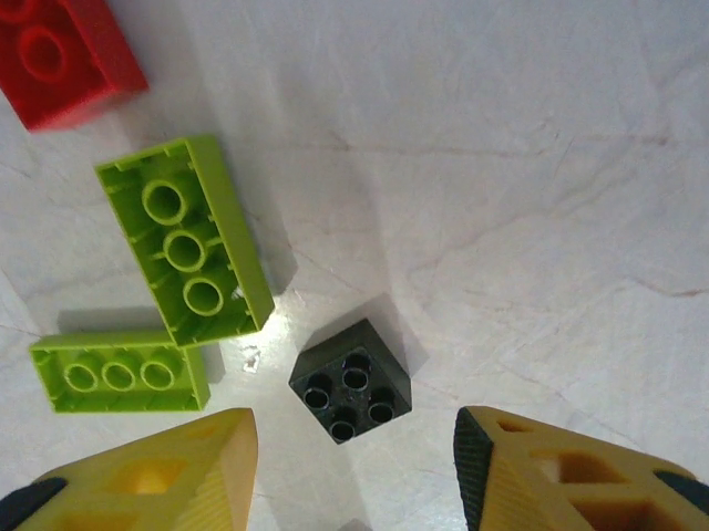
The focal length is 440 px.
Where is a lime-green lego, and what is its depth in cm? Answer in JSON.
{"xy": [171, 194], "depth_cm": 13.7}
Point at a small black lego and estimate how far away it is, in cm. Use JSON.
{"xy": [348, 378], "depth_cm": 14.7}
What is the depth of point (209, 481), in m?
0.07
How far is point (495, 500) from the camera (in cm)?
7.0
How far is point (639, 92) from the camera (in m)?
0.13
